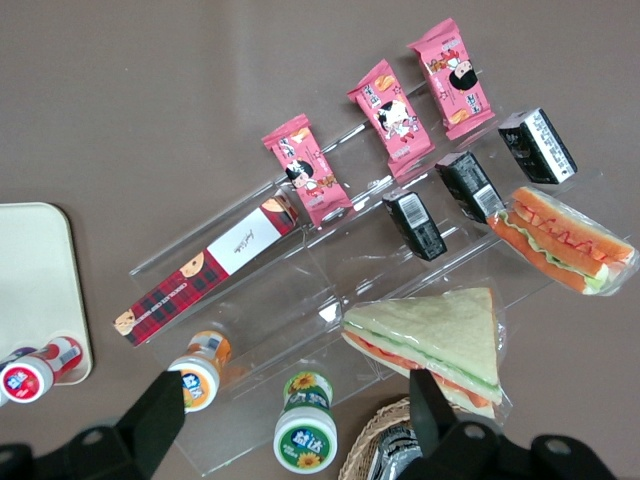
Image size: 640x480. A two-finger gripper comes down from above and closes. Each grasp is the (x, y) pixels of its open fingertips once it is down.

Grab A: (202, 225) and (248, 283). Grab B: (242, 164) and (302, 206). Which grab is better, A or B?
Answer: A

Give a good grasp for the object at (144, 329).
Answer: [[192, 246], [228, 286]]

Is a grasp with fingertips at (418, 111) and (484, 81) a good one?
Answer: Yes

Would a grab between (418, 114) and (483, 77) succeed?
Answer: Yes

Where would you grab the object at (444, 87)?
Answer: [[413, 101], [477, 65]]

